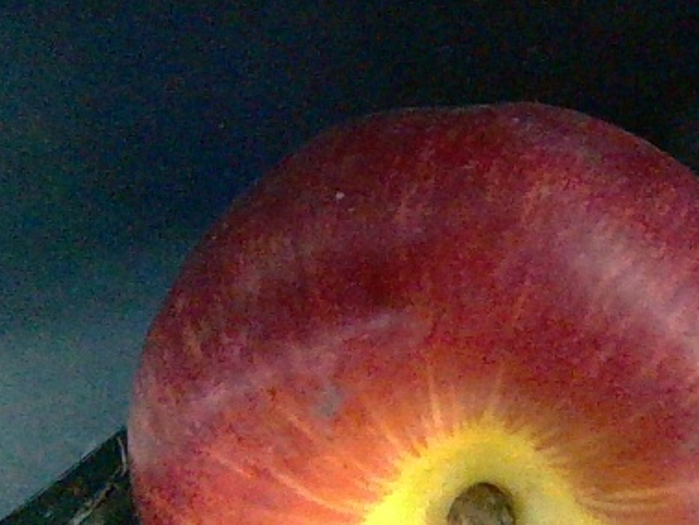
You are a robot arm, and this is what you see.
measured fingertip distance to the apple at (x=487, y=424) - 3.5 centimetres
